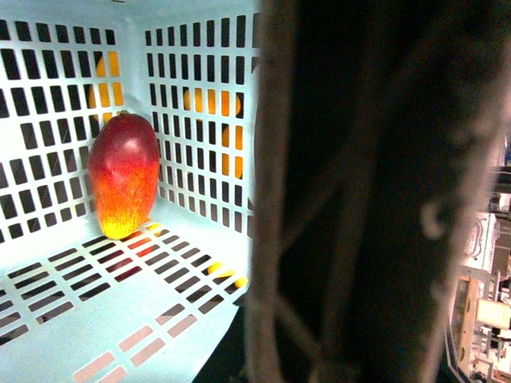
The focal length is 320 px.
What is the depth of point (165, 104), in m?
0.29
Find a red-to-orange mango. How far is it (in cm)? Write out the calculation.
Pixel: (124, 176)
Edges: (123, 113), (123, 238)
Span in the image = 238 − 113 = 125 px
Physical span ≈ 11.5 cm
Depth = focal length × physical span ÷ span in the image = 320 × 11.5 ÷ 125 = 29.4 cm
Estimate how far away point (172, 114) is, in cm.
28.8
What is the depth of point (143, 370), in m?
0.20
